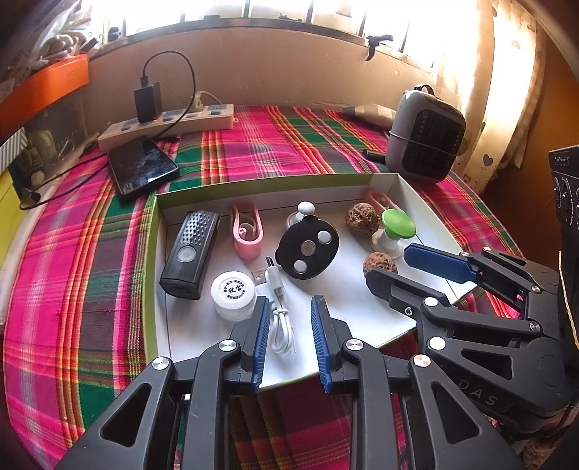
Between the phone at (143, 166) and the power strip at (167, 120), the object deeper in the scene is the power strip.
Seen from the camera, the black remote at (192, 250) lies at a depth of 13.8 centimetres.
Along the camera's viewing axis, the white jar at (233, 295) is 12.6 centimetres out.
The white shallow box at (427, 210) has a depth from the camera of 19.0 centimetres.
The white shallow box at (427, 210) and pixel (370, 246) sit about 7.4 centimetres from each other.
